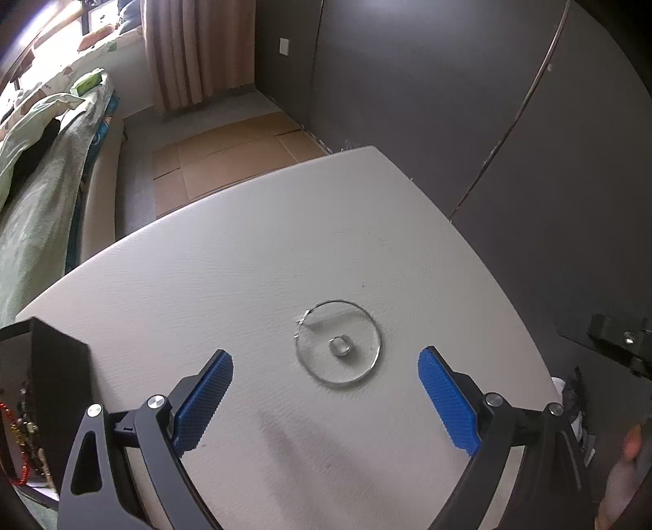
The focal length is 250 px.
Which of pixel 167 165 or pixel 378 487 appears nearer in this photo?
pixel 378 487

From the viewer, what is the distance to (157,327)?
13.0 centimetres

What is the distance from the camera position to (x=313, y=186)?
195 mm

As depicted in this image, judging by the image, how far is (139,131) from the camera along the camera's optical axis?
93.1 cm

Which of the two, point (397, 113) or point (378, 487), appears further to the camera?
point (397, 113)

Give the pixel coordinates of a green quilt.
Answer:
(37, 171)

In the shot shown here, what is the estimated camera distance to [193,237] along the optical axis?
16.2 centimetres

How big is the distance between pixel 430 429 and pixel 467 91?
584 millimetres

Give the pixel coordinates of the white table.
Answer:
(252, 269)

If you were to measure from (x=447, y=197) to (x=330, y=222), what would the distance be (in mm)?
509

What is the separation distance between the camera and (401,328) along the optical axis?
15.0 centimetres

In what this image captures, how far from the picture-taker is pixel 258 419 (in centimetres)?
11.7

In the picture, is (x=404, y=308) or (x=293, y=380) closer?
(x=293, y=380)

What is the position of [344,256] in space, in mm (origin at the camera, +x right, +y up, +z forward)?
(12, 16, 169)

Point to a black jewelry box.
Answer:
(45,391)

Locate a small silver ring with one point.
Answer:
(341, 346)

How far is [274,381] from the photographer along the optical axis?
0.419 ft

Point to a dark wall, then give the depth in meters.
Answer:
(488, 122), 0.353 meters

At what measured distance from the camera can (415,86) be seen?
0.45 m

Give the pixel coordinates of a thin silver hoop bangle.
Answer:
[376,330]

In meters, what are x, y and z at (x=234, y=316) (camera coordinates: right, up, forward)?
(-0.054, -0.022, 0.141)

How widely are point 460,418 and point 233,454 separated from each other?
11.4 centimetres

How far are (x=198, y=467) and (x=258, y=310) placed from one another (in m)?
0.10
